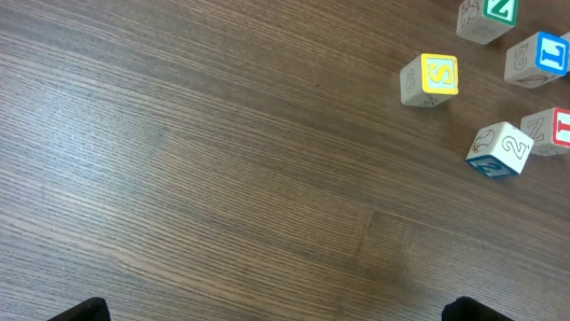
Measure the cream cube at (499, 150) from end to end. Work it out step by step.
Real span ≈ 4.3 cm
Opposite edges: (487, 176), (512, 126)
Apparent span = √((512 − 487)² + (176 − 126)²) = 56 px
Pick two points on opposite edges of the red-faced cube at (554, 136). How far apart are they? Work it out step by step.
Real span ≈ 3.7 cm
Opposite edges: (550, 109), (557, 154)
Apparent span = √((557 − 550)² + (154 − 109)²) = 46 px
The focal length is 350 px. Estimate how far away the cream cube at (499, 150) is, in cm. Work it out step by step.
Distance from the camera = focal length × real span ÷ apparent span = 350 × 4.3 ÷ 56 = 26.9 cm
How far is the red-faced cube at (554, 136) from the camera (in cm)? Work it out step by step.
Distance from the camera = focal length × real span ÷ apparent span = 350 × 3.7 ÷ 46 = 28.2 cm
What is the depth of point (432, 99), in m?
0.264
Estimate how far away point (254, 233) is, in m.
0.249
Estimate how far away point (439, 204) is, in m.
0.279
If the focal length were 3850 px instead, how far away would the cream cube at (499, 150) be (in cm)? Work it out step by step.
Distance from the camera = focal length × real span ÷ apparent span = 3850 × 4.3 ÷ 56 = 295.6 cm
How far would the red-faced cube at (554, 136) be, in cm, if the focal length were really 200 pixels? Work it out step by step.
Distance from the camera = focal length × real span ÷ apparent span = 200 × 3.7 ÷ 46 = 16.1 cm
